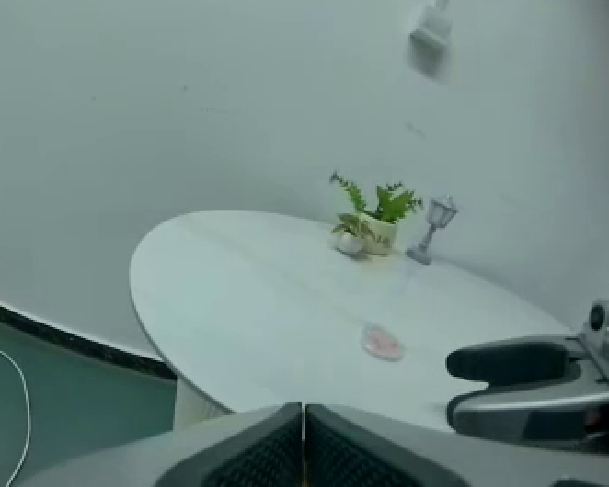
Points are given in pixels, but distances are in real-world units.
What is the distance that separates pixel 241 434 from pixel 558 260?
1.355 meters

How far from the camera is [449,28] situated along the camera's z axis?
573 millimetres

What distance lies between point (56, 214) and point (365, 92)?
94.0 centimetres

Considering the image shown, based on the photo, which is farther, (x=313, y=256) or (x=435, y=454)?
(x=313, y=256)

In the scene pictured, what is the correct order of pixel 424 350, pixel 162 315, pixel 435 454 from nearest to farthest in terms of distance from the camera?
1. pixel 435 454
2. pixel 162 315
3. pixel 424 350

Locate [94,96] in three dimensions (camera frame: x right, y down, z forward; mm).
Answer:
(-542, -394, 585)

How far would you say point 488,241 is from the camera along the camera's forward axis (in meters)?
0.843

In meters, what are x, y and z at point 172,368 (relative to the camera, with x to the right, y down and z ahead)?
(-0.101, 0.094, 0.186)

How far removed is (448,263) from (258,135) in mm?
694

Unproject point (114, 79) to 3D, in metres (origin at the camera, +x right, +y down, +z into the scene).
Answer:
(-0.477, -0.426, 0.580)

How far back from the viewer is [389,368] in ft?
0.872

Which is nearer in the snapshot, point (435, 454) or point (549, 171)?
point (435, 454)

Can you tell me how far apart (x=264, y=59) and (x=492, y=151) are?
0.693m

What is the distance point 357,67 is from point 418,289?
55.5 centimetres

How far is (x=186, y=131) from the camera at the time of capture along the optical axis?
650 mm

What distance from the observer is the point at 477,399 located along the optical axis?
0.131 m

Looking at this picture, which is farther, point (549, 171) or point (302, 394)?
point (549, 171)

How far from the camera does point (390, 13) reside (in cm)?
59.0

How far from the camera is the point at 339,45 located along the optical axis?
614mm

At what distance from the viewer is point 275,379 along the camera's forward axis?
207 millimetres

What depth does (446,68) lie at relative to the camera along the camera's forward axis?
649 mm

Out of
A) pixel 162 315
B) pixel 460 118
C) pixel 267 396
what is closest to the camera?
pixel 267 396

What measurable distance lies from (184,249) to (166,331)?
163 millimetres
